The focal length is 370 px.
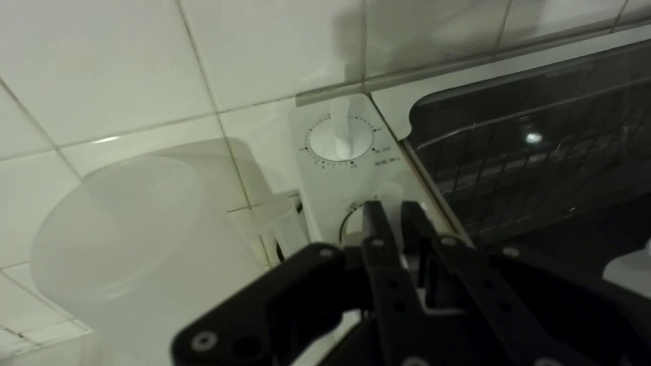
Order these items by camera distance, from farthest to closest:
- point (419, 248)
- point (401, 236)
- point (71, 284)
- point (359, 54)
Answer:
1. point (359, 54)
2. point (71, 284)
3. point (401, 236)
4. point (419, 248)

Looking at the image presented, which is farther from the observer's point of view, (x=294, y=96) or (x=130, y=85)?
(x=294, y=96)

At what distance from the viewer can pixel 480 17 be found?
0.908ft

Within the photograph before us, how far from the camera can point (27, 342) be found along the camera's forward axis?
42.4 cm

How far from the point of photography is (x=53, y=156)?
0.267 m

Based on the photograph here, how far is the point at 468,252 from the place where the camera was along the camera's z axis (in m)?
0.122

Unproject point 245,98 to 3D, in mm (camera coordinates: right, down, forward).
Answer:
(-60, -63, 274)

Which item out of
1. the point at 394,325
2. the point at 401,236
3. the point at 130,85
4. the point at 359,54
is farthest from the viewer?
the point at 359,54

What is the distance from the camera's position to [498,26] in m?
0.287

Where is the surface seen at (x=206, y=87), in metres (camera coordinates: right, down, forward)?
(-0.084, -0.067, 0.259)

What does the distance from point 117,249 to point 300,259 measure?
170 millimetres

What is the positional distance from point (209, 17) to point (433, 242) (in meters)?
0.190

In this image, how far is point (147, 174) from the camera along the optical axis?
0.271 meters

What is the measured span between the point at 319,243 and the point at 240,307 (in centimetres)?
3.7

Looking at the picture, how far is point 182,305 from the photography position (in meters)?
0.253

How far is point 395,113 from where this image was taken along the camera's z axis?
0.818ft

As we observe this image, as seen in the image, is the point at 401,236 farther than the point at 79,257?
No

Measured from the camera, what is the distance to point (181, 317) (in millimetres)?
257

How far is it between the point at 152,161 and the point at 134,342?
127 mm

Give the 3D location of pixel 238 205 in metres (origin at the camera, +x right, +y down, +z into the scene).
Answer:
(-0.084, 0.020, 0.357)

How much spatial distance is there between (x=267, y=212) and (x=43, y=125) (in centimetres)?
19.2

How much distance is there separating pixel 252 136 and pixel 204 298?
12.8 cm

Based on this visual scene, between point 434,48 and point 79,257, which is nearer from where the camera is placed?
point 79,257
